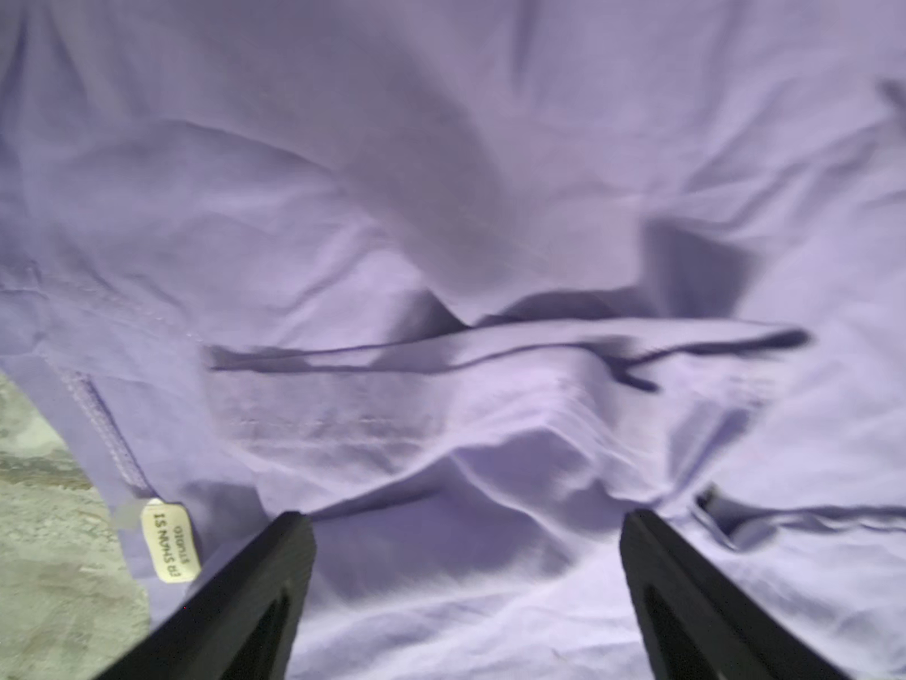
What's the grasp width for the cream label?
2.0 cm

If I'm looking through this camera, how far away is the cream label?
16.0 cm

